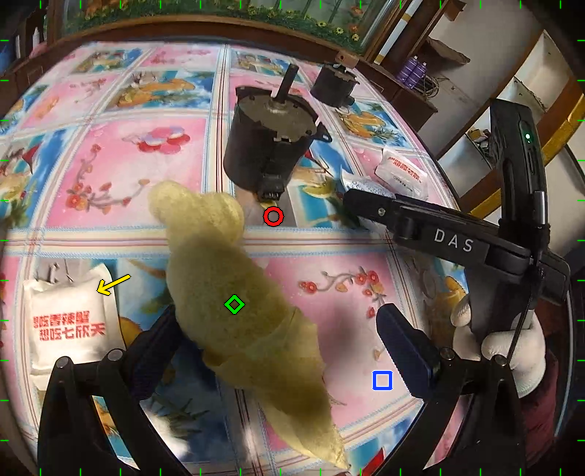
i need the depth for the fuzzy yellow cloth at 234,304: ~3 inches
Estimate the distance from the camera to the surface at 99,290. ~4 inches
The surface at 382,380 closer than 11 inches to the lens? yes
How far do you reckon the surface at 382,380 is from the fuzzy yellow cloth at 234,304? ~5 inches
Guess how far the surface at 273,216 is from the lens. ~6 inches
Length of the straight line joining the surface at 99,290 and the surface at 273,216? ~5 inches
